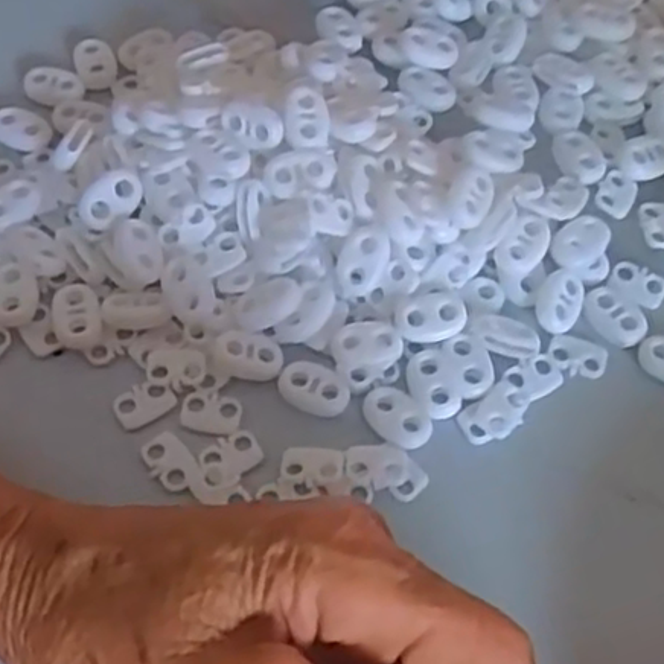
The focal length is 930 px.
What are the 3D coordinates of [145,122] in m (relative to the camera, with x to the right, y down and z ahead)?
(-0.062, -0.069, 0.306)

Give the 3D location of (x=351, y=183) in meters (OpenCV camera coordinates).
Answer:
(0.006, -0.048, 0.300)

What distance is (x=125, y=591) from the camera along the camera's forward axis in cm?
19.4

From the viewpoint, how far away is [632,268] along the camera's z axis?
0.31m

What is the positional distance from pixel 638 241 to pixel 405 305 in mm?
84

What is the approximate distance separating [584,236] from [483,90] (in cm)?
6.4

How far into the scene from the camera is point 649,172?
1.054 feet

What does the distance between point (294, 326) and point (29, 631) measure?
12.3cm

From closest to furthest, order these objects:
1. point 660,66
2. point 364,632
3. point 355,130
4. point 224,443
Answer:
1. point 364,632
2. point 224,443
3. point 355,130
4. point 660,66

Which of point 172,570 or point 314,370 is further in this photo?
point 314,370

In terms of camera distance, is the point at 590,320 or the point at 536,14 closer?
the point at 590,320

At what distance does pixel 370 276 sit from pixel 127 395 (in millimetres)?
85

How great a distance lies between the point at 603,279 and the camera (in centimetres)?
30.9

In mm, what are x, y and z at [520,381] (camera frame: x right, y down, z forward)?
(58, 15, 289)

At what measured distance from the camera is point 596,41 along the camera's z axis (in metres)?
0.34

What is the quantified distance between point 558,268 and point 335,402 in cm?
8.6

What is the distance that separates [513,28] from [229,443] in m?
0.19

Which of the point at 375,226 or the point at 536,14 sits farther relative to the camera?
the point at 536,14

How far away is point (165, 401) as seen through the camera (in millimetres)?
282

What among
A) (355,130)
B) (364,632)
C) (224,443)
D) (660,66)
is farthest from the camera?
(660,66)

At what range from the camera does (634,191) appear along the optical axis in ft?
1.04

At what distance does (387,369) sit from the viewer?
287 millimetres

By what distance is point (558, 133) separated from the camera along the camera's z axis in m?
0.32
